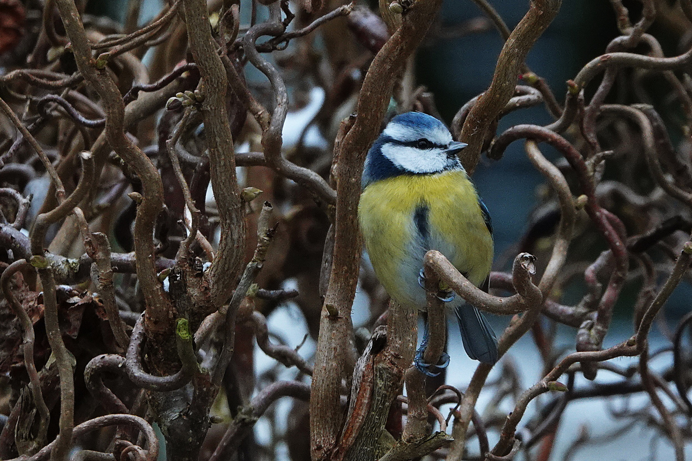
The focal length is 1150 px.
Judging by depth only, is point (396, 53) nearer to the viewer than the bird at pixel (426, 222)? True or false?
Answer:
true
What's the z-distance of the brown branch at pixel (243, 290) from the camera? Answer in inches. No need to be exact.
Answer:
Roughly 17 in.
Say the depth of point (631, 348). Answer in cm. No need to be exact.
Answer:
44 cm, roughly.
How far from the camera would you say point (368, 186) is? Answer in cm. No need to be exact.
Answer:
It's 52 cm away.
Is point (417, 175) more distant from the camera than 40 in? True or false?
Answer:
false
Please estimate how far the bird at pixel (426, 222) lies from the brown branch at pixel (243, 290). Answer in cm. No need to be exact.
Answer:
Approximately 10 cm.
